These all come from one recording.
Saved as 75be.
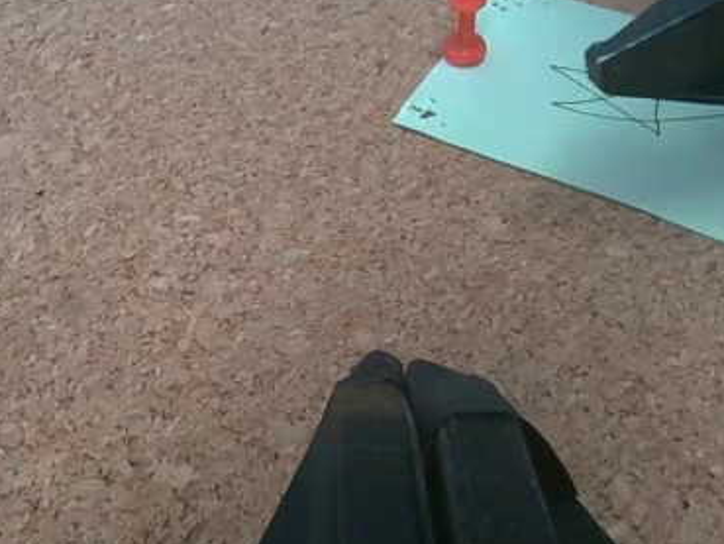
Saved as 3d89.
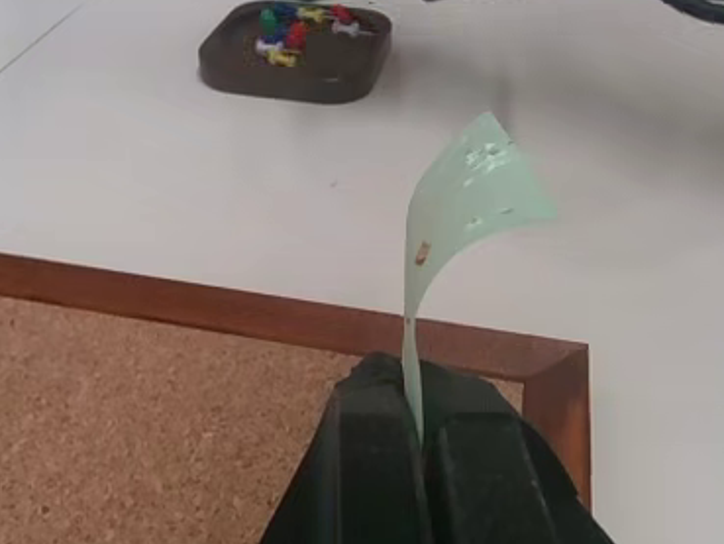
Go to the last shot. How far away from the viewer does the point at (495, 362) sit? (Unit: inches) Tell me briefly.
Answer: Approximately 8.9 inches.
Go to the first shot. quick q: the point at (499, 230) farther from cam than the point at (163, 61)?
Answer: No.
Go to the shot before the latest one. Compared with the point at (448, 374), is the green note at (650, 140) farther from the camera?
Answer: Yes.
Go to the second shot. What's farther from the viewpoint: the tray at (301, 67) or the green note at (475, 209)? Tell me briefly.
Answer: The tray, by depth.
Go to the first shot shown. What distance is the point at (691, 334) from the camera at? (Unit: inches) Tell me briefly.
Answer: I'd estimate 4.5 inches.
